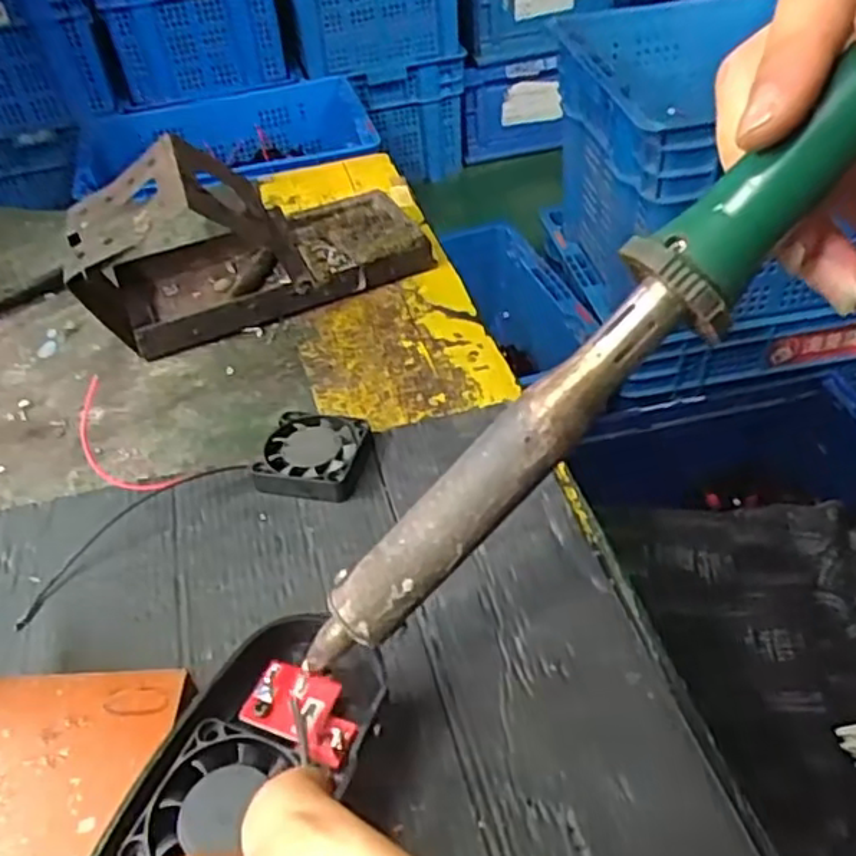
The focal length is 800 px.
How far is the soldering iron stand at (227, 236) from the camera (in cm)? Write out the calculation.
Endpoints: (73, 294), (385, 194)
True size: about 17.0 cm
Apparent size = sqrt((385 - 73)^2 + (294 - 194)^2) = 328 px
Distance from the camera = focal length * true size / apparent size = 800 * 17.0 / 328 = 41.5 cm
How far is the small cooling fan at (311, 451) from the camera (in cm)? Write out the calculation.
Endpoints: (252, 466), (364, 466)
True size: about 4.6 cm
Apparent size = 364 - 252 = 112 px
Distance from the camera = focal length * true size / apparent size = 800 * 4.6 / 112 = 32.9 cm
